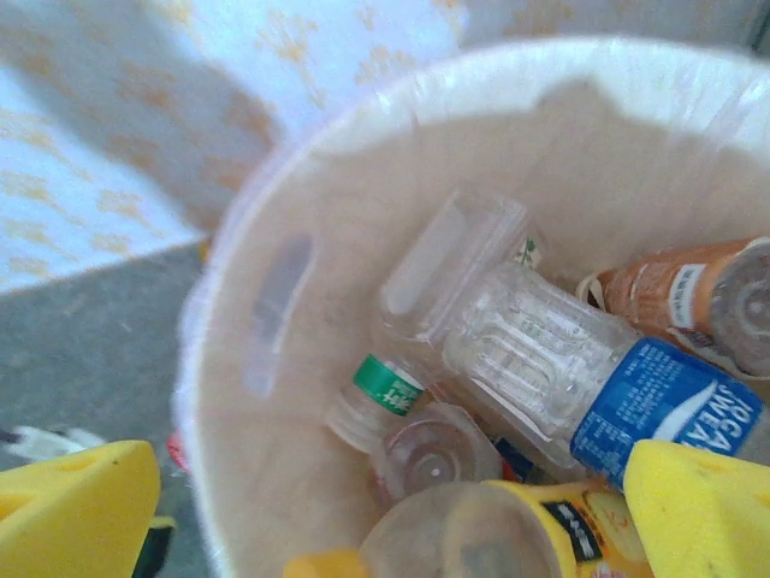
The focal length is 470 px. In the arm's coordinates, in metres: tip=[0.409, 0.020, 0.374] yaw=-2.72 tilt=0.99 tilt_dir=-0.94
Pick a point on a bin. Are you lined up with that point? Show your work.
Bin: at (632, 143)
Spot straight below the gripper: (466, 498)
Offset right in the picture ~ 0.092 m
Offset up in the picture ~ 0.157 m
Picture right, in the arm's axes = (cos(yaw), sin(yaw)) = (cos(-2.72), sin(-2.72)) = (-0.912, -0.409)
Picture up, in the arm's axes = (-sin(yaw), cos(yaw)) = (0.409, -0.912)
Move = offset right * picture right + offset up * picture up = 0.092 * (-0.912, -0.409) + 0.157 * (0.409, -0.912) = (-0.020, -0.181) m
Goal = tip + move = (0.409, 0.020) + (-0.020, -0.181) = (0.389, -0.161) m
Length of the move = sqrt((-0.020)**2 + (-0.181)**2) = 0.182 m
Lined up (within 0.02 m)? 0.182 >= 0.02, so no
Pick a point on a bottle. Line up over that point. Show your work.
Bottle: at (579, 385)
Spot straight below the gripper: (466, 498)
Offset right in the picture ~ 0.047 m
Offset up in the picture ~ 0.044 m
Picture right, in the arm's axes = (cos(yaw), sin(yaw)) = (cos(-2.72), sin(-2.72)) = (-0.912, -0.409)
Picture up, in the arm's axes = (-sin(yaw), cos(yaw)) = (0.409, -0.912)
Move = offset right * picture right + offset up * picture up = 0.047 * (-0.912, -0.409) + 0.044 * (0.409, -0.912) = (-0.025, -0.059) m
Goal = tip + move = (0.409, 0.020) + (-0.025, -0.059) = (0.384, -0.039) m
Length of the move = sqrt((-0.025)**2 + (-0.059)**2) = 0.064 m
Lined up already (within 0.02 m)? 0.064 >= 0.02, so no
